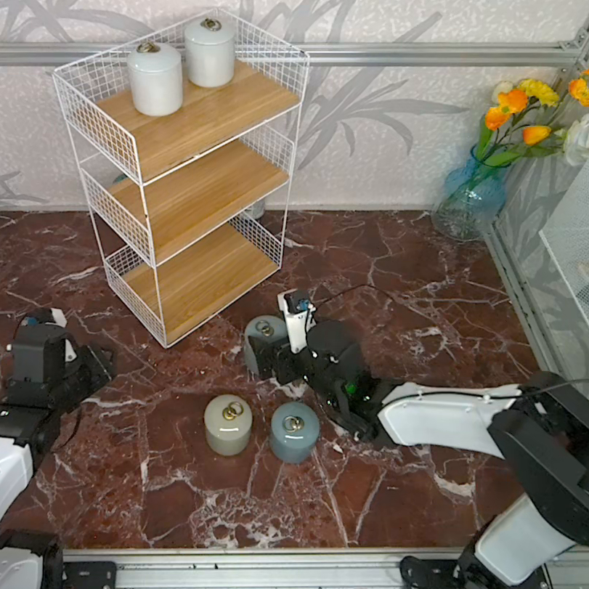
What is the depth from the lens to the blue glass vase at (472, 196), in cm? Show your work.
Physical size ~ 19.9 cm
Edge pixels: (451, 238), (493, 155)
Size in the image = sqrt((493 - 451)**2 + (238 - 155)**2) = 93 px
Focal length ~ 530 px
Distance from the camera = focal length * physical size / size in the image = 530 * 19.9 / 93 = 113.4 cm
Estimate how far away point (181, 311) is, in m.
1.042
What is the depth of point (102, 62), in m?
0.777
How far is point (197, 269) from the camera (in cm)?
110.9
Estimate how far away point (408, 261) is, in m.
1.151
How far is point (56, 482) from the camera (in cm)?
85.1
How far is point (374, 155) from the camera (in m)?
1.171
